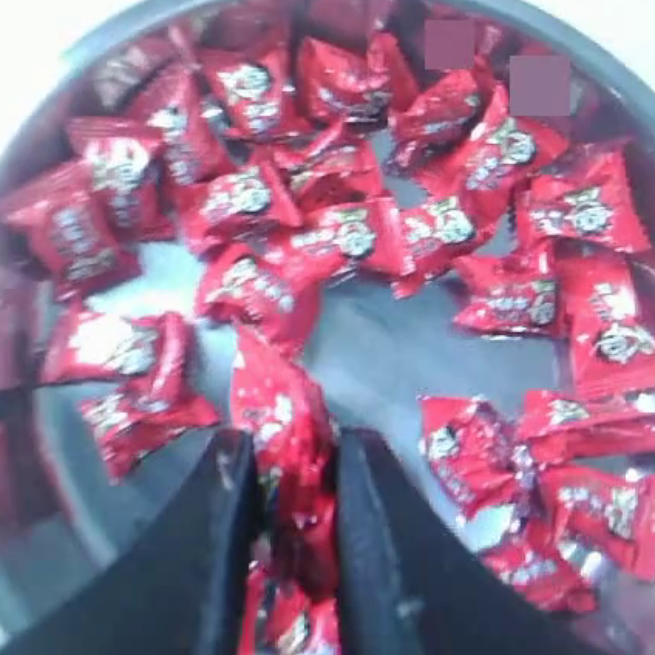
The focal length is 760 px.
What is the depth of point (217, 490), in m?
0.094
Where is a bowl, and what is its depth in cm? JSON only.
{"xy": [37, 521], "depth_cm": 21.8}
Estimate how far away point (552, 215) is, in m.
0.231
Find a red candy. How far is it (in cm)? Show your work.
Pixel: (244, 289)
Endpoints: (205, 272), (313, 326)
Size in pixels = sqrt((313 - 205)^2 + (326 - 272)^2) = 121 px
True size: about 3.8 cm
Distance from the camera = focal length * true size / size in pixels = 760 * 3.8 / 121 = 23.9 cm
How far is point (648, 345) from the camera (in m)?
0.227
